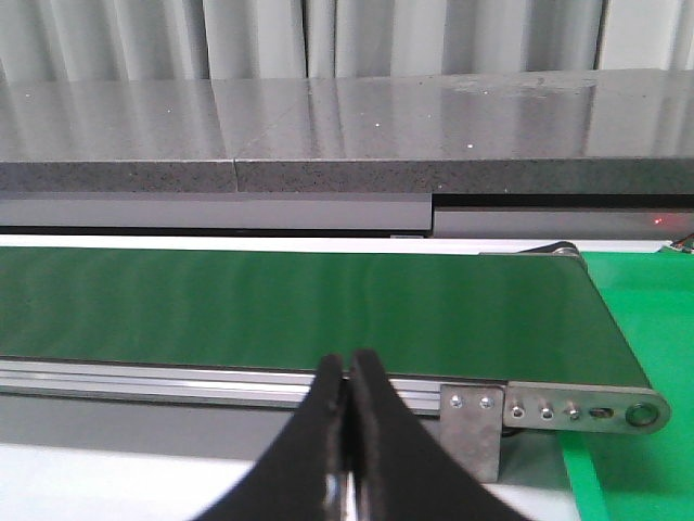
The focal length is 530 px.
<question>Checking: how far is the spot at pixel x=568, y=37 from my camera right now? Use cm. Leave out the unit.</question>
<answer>107.5</answer>
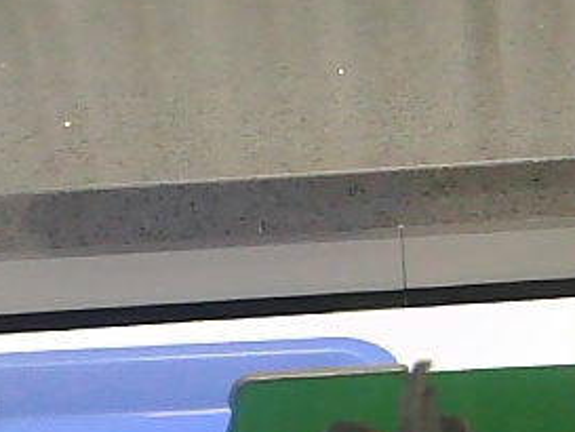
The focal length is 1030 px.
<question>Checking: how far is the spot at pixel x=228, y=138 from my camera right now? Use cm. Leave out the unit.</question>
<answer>67.0</answer>
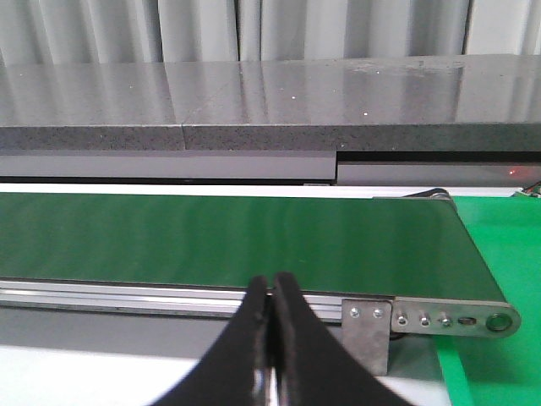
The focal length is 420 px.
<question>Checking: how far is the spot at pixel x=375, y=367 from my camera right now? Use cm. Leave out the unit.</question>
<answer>31.2</answer>
